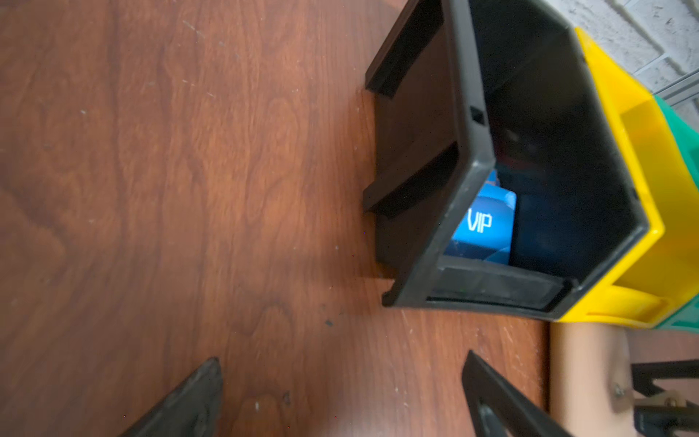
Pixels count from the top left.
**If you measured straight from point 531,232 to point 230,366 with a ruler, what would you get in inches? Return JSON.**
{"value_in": 7.6}

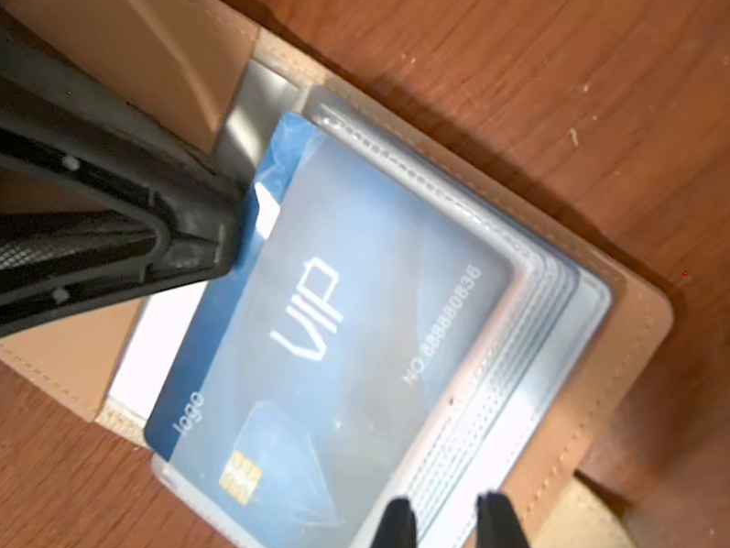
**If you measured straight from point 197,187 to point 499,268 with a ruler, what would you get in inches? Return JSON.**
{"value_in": 2.5}

